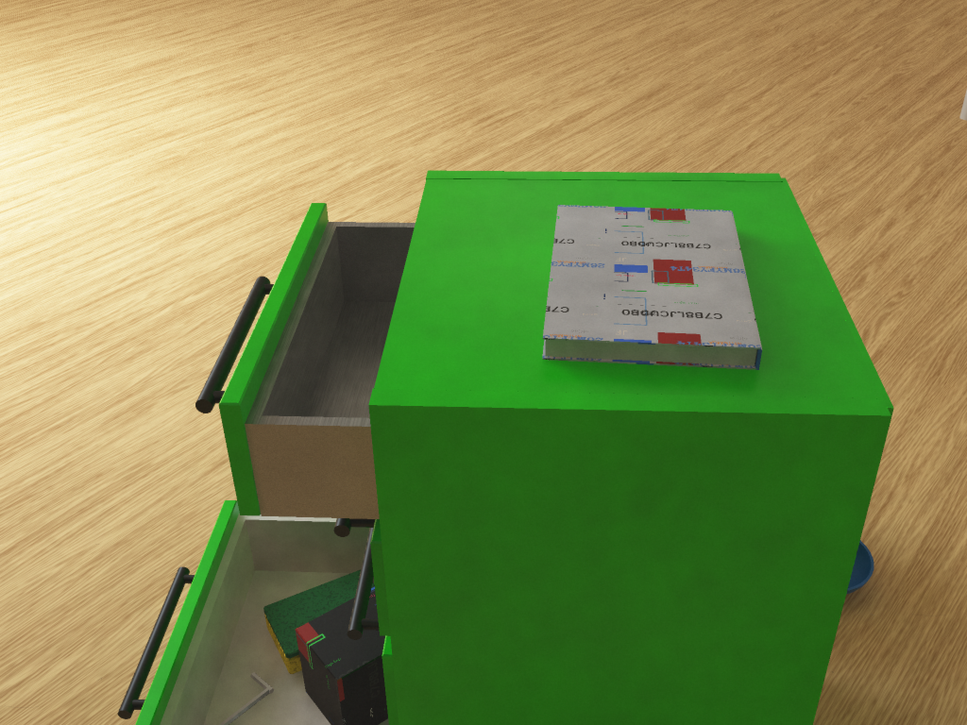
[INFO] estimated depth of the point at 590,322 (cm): 57.2
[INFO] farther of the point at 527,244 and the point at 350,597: point at 350,597
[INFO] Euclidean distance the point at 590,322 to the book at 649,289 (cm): 5.2
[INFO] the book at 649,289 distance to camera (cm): 60.2
